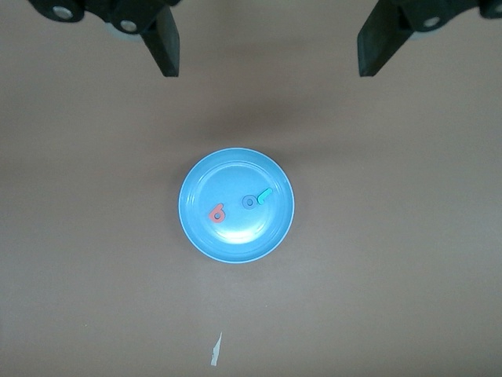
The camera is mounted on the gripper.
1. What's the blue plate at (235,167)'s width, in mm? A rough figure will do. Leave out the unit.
198
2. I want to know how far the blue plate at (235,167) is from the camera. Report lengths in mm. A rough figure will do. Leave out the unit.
541
